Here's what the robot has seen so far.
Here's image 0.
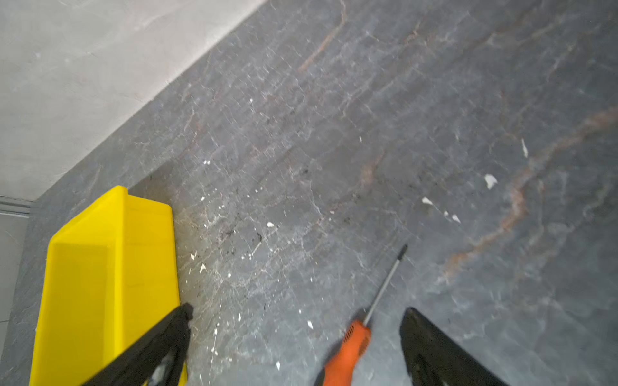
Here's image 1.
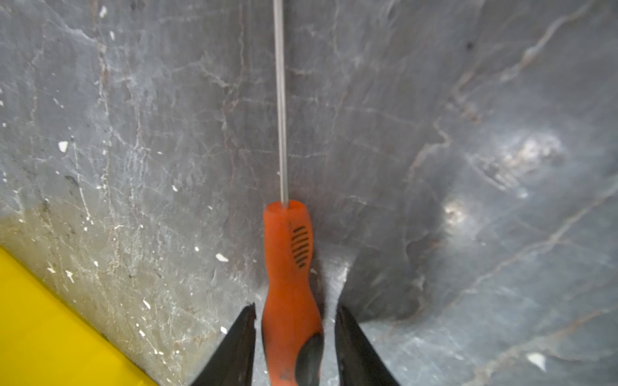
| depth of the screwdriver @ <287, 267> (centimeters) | 7.3 |
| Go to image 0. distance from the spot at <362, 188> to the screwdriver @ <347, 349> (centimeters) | 13.1 |
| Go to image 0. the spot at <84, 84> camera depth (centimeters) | 40.7 |
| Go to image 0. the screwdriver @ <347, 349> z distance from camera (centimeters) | 17.3 |
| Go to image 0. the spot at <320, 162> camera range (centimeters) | 24.2 |
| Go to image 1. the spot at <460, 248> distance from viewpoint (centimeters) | 6.7 |
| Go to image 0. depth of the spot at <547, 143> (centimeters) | 16.5 |
